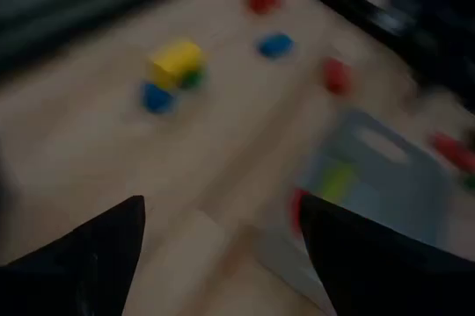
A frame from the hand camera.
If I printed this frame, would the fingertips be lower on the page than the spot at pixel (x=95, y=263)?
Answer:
no
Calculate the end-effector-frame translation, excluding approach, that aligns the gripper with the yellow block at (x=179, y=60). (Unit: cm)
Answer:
3.1 cm left, 5.3 cm up
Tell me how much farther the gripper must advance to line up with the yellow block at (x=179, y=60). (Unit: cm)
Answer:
23.5 cm
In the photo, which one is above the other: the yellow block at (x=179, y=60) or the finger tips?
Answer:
the yellow block at (x=179, y=60)
